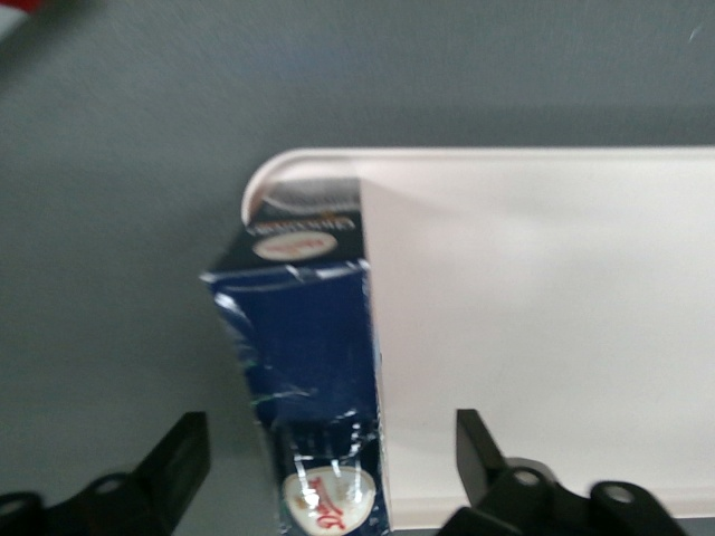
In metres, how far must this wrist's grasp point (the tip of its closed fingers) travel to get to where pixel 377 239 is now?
0.089

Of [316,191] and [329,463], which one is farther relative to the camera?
[316,191]

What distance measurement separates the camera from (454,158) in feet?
0.686

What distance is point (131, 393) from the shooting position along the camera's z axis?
27.0cm

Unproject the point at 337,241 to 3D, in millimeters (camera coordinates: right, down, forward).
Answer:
(-7, -10, 138)

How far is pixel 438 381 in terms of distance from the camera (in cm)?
26.1

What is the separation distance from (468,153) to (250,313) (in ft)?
0.450

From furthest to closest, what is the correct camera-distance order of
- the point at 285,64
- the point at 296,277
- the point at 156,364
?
the point at 156,364, the point at 285,64, the point at 296,277

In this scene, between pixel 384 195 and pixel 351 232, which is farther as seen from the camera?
pixel 384 195

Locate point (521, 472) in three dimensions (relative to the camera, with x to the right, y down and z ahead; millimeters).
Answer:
(39, 49, 105)

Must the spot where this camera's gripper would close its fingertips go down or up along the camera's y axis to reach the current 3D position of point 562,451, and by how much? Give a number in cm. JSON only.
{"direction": "down", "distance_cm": 6.9}

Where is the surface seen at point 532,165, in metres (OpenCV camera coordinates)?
(0.085, -0.053, 0.213)

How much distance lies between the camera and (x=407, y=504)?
0.988 feet

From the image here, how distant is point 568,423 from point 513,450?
40 mm

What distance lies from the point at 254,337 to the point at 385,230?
10.7 cm

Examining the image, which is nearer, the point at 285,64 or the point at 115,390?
the point at 285,64

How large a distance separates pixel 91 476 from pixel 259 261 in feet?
0.871

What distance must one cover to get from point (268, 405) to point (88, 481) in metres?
0.245

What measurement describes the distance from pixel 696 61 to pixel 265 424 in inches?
9.51

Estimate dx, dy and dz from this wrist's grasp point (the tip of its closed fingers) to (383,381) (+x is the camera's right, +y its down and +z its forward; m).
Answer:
(0.026, 0.011, 0.092)

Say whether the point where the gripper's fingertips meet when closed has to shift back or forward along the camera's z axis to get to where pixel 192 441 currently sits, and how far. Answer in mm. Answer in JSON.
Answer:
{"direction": "back", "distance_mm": 27}

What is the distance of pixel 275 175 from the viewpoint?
0.207 metres

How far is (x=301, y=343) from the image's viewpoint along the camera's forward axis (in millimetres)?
128

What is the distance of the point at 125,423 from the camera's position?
0.912 feet

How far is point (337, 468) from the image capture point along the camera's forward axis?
0.472 feet

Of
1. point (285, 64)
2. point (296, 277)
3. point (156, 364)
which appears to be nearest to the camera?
point (296, 277)

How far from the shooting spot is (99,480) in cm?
10.6
